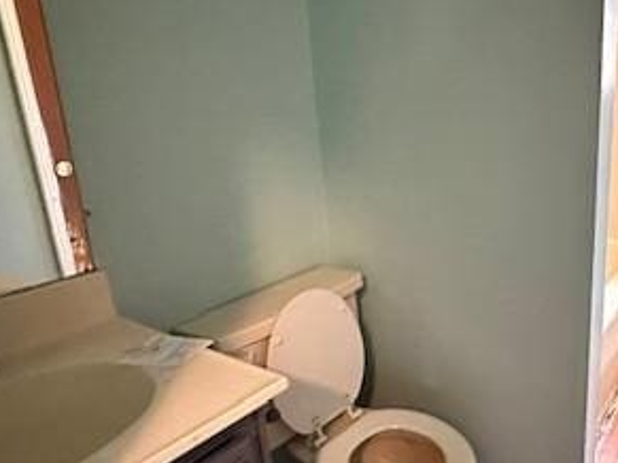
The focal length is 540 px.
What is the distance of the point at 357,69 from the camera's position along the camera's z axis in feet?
5.26

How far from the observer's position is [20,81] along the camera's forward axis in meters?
1.24

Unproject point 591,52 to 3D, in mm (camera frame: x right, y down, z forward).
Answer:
(641, -409, 1118)

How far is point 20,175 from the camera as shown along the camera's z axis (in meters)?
1.26

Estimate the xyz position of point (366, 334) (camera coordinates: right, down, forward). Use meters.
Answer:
(0.21, 0.35, 1.86)

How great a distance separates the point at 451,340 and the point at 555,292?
1.29ft

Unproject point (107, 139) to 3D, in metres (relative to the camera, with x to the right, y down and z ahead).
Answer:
(-0.43, -0.21, 1.37)

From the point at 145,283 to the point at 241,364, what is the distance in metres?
0.51

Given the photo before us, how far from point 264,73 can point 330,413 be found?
0.99 m

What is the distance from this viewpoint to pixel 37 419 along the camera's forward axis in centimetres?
113

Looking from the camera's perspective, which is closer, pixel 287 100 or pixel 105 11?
pixel 105 11

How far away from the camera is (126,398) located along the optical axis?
3.59 ft

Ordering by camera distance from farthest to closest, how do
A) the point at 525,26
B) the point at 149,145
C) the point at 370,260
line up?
the point at 370,260
the point at 149,145
the point at 525,26

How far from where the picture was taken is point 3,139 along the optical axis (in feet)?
4.06

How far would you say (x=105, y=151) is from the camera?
1372mm

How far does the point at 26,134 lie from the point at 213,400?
0.69 m

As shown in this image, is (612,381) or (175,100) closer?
(175,100)

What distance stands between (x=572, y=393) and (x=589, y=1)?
1.00m

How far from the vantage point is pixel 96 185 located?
1366mm

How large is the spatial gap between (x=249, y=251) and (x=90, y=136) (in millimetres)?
520

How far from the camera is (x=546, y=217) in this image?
4.23 feet

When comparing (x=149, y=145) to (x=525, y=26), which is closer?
(x=525, y=26)

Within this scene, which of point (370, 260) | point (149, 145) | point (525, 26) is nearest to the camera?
point (525, 26)
